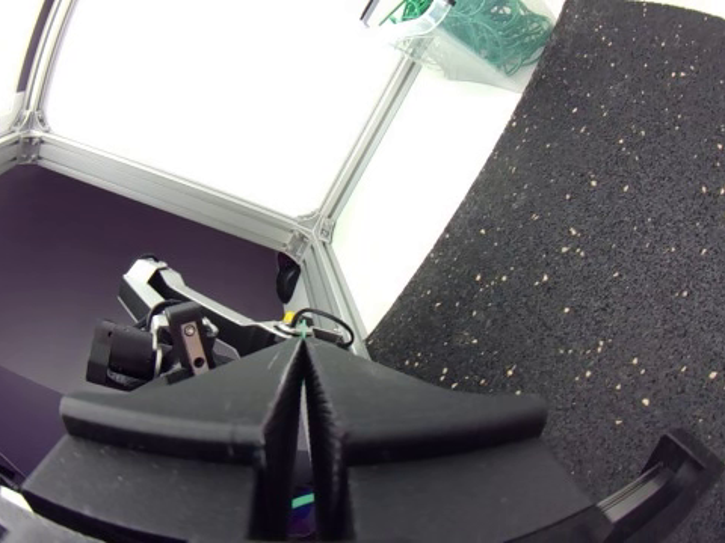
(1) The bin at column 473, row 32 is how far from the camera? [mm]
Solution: 306
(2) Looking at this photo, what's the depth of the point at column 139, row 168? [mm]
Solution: 581
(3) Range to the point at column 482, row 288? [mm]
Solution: 352
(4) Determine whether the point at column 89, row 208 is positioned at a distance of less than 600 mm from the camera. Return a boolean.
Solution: False
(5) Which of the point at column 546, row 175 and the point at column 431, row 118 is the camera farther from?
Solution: point at column 431, row 118
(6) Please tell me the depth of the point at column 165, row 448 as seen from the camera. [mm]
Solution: 34
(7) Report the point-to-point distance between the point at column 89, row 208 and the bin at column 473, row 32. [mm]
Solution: 1797
